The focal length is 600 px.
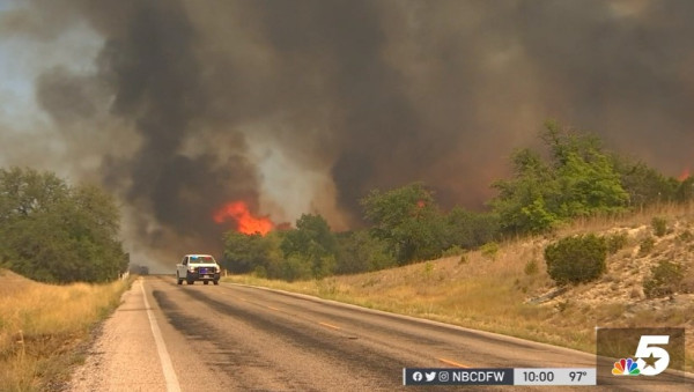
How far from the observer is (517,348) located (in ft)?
43.0

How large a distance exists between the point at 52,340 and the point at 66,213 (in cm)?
6372

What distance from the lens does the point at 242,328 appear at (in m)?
16.6

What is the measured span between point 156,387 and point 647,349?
10.4 meters

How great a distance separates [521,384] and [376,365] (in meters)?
2.59

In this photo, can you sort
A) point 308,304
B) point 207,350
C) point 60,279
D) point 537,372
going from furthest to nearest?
point 60,279 → point 308,304 → point 207,350 → point 537,372

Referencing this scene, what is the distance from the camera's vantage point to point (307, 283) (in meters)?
47.5

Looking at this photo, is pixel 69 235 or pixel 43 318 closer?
pixel 43 318

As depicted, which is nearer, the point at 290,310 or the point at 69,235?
the point at 290,310

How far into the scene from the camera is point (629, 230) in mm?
27672

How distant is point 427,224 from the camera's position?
231 feet

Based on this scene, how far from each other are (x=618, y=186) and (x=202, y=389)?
141ft

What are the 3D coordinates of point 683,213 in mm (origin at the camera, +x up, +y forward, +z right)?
(-765, 26547, 14824)

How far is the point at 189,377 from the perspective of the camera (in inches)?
373

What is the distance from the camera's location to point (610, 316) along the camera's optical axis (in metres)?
18.6

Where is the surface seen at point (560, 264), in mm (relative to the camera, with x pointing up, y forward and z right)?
(-2711, 23906, 8478)

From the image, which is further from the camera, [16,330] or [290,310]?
[290,310]

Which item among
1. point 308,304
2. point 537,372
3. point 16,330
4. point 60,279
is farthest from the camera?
point 60,279

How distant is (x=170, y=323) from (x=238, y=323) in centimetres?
207

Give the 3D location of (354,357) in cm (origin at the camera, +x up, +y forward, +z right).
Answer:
(-310, 1152, 14)

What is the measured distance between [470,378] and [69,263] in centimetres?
6515

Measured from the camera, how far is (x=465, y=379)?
30.9 feet

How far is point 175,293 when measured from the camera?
114ft
